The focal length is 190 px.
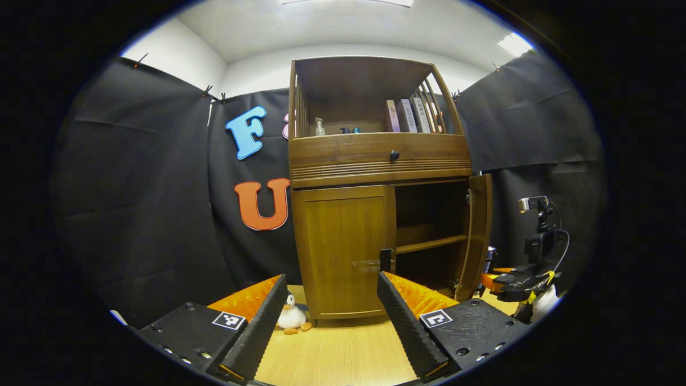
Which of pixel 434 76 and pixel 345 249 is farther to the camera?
pixel 434 76

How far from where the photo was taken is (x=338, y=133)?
0.807m

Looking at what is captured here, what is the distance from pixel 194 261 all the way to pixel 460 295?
1.094 metres

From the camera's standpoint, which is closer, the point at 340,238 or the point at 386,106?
the point at 340,238

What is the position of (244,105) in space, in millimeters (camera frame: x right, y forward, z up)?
(-592, 871, 617)

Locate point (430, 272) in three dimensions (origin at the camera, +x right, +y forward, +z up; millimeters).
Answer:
(403, 689, -410)

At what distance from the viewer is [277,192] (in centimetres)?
86.1

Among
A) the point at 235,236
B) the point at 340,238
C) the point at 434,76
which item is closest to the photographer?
the point at 340,238

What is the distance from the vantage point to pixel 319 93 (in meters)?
0.697

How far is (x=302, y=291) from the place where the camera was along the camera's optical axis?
0.755 m

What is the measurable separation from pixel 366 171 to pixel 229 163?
802 millimetres

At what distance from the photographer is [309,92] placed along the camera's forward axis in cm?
68.5

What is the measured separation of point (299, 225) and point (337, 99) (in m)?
0.685

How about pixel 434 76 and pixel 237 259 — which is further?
pixel 237 259

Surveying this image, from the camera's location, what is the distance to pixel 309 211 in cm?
43.8

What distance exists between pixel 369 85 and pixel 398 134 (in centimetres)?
40.5

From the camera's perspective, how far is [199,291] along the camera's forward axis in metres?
0.524

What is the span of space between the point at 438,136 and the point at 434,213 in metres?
0.393

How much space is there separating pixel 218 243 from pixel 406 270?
0.999 m

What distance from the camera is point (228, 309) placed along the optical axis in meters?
0.072

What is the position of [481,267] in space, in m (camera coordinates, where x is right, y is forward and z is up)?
(0.416, 0.379, -0.245)

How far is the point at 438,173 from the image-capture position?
453 millimetres

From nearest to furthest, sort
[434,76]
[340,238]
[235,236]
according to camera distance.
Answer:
[340,238], [434,76], [235,236]
